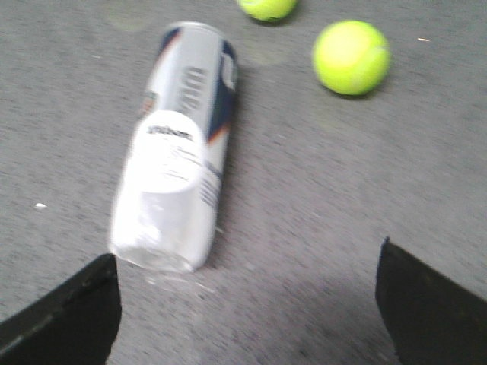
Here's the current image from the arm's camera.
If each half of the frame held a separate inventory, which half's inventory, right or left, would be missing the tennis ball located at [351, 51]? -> left
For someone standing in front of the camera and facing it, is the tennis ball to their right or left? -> left
